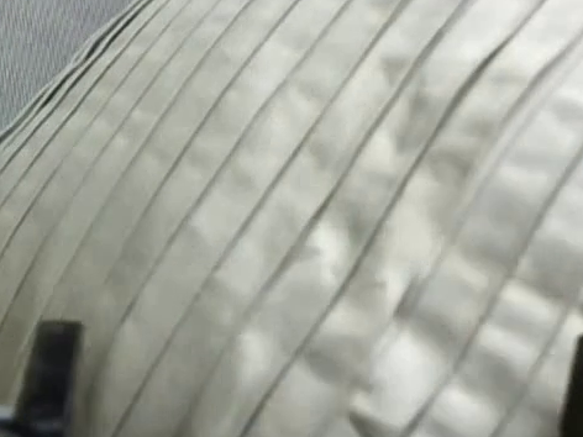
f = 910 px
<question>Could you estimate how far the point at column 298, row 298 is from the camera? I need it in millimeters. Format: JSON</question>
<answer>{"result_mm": 184}</answer>
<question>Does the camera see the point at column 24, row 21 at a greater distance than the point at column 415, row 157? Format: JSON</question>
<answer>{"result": true}</answer>
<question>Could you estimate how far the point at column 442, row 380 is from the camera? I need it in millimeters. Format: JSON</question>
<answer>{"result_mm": 174}</answer>
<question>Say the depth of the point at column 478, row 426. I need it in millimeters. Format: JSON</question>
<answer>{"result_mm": 168}</answer>
